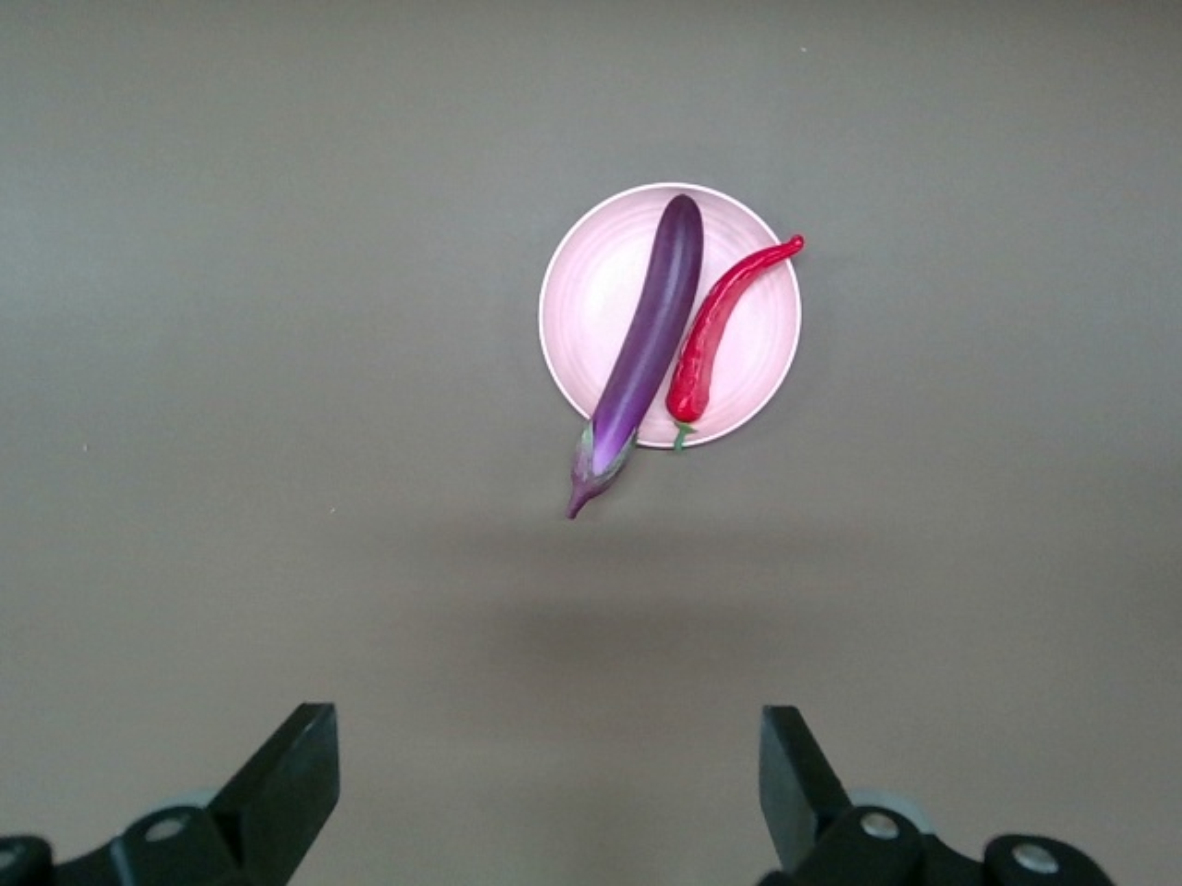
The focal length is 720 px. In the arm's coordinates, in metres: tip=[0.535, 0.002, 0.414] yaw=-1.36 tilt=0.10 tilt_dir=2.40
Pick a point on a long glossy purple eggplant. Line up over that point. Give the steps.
Long glossy purple eggplant: pixel (604, 447)
Where the gripper would land: (623, 460)
Offset right in the image ≈ -0.013 m
Offset up in the image ≈ 0.011 m
Image right, in the arm's axes = (cos(yaw), sin(yaw)) = (cos(-1.36), sin(-1.36)) = (0.209, -0.978)
Image up, in the arm's axes = (-sin(yaw), cos(yaw)) = (0.978, 0.209)
Move = offset right × image right + offset up × image up = -0.013 × (0.209, -0.978) + 0.011 × (0.978, 0.209) = (0.008, 0.015) m
Target = tip + move = (0.535, 0.002) + (0.008, 0.015) = (0.543, 0.017) m
Distance to move = √(0.008² + 0.015²) = 0.017 m
Already lined up (within 0.02 m)? 0.017 < 0.02, so yes
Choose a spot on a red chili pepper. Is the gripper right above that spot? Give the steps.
Red chili pepper: pixel (687, 397)
Where the gripper would land: (623, 460)
Offset right in the image ≈ 0.049 m
Offset up in the image ≈ 0.046 m
Image right, in the arm's axes = (cos(yaw), sin(yaw)) = (cos(-1.36), sin(-1.36)) = (0.209, -0.978)
Image up, in the arm's axes = (-sin(yaw), cos(yaw)) = (0.978, 0.209)
Move = offset right × image right + offset up × image up = 0.049 × (0.209, -0.978) + 0.046 × (0.978, 0.209) = (0.055, -0.038) m
Target = tip + move = (0.535, 0.002) + (0.055, -0.038) = (0.590, -0.036) m
Distance to move = √(0.055² + (-0.038)²) = 0.067 m
Lined up (within 0.02 m)? 0.067 ≥ 0.02, so no
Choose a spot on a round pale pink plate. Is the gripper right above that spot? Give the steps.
Round pale pink plate: pixel (597, 268)
Where the gripper would land: (623, 460)
Offset right in the image ≈ -0.019 m
Offset up in the image ≈ 0.145 m
Image right, in the arm's axes = (cos(yaw), sin(yaw)) = (cos(-1.36), sin(-1.36)) = (0.209, -0.978)
Image up, in the arm's axes = (-sin(yaw), cos(yaw)) = (0.978, 0.209)
Move = offset right × image right + offset up × image up = -0.019 × (0.209, -0.978) + 0.145 × (0.978, 0.209) = (0.138, 0.049) m
Target = tip + move = (0.535, 0.002) + (0.138, 0.049) = (0.673, 0.051) m
Distance to move = √(0.138² + 0.049²) = 0.146 m
Lined up (within 0.02 m)? 0.146 ≥ 0.02, so no
